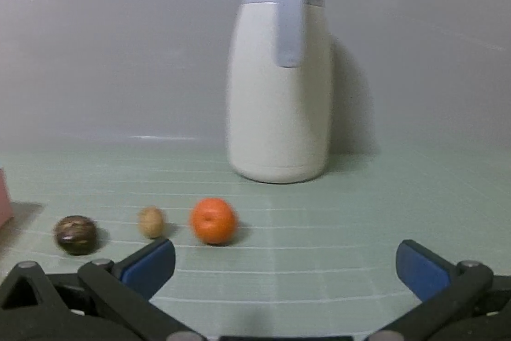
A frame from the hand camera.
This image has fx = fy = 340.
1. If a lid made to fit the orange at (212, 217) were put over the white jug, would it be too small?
yes
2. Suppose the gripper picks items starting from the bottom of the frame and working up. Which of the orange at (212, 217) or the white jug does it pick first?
the orange
